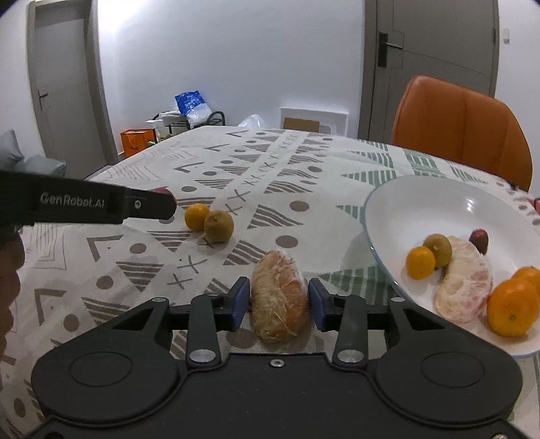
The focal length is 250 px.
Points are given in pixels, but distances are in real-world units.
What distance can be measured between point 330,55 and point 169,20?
4.457 ft

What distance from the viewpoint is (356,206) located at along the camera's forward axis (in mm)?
243

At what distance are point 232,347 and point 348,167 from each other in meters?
0.27

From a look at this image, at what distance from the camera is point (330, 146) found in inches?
15.41

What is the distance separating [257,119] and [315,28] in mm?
724

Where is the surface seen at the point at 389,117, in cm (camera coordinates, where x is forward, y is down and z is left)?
(136.1, -65.6, -69.7)

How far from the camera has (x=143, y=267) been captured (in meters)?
0.18

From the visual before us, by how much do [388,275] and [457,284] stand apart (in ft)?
0.22

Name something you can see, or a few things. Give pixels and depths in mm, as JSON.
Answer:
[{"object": "white bowl", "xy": [405, 203], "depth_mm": 214}, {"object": "brown-green fruit", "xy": [219, 226], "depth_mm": 202}]

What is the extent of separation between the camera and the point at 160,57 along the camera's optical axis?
1.64 m

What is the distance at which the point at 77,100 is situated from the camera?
1.65m

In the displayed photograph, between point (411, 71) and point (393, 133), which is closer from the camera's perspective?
point (393, 133)

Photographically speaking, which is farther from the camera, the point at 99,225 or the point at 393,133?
the point at 393,133

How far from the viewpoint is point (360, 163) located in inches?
13.02

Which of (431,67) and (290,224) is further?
(431,67)

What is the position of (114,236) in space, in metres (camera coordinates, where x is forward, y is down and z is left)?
(0.216, 0.013, 0.164)

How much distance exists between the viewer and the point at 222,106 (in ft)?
5.71

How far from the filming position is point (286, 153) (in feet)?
1.19
